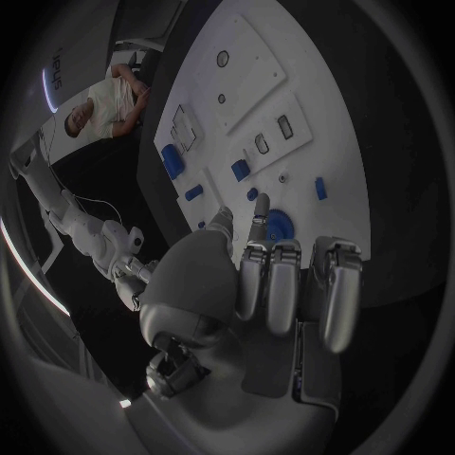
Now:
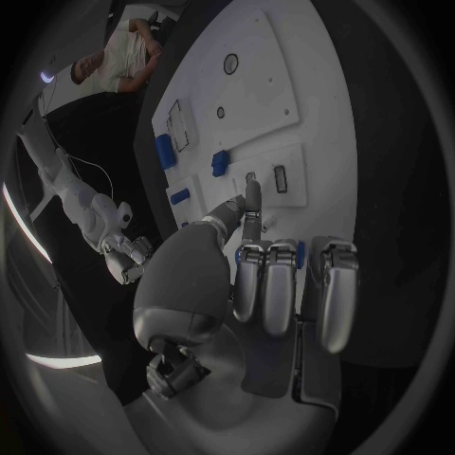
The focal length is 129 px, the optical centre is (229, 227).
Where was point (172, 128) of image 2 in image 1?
[176, 135]
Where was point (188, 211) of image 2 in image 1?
[203, 209]
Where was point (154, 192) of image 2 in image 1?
[163, 214]
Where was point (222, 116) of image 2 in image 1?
[223, 101]
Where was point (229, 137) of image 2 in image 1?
[233, 115]
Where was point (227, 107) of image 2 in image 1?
[226, 92]
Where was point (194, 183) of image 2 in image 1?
[206, 174]
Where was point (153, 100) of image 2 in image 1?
[152, 121]
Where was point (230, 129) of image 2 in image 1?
[233, 108]
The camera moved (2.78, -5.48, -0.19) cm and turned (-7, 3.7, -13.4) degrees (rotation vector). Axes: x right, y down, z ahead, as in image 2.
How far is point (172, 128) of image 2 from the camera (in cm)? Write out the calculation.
Same point in image 1: (176, 135)
Lens distortion: too large to triangulate
Depth by eye ≈ 20.7 cm
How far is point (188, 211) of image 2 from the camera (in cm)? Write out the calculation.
Same point in image 1: (203, 209)
Lens distortion: small
With the camera's turn undone = (203, 209) rotated by (7, -3.7, 13.4) degrees = (200, 185)
Parallax in y = 185 − 211 = -26 px
Pixels from centre = 185 − 227 = -42 px
Depth = (focal length × move down − pixels from centre × move ahead) / parallax = (129 × (-5.48) − (-42) × (-0.19)) / (-26) = (-706.92 − 7.98) / (-26) = -714.9 / (-26) = 27.5 cm
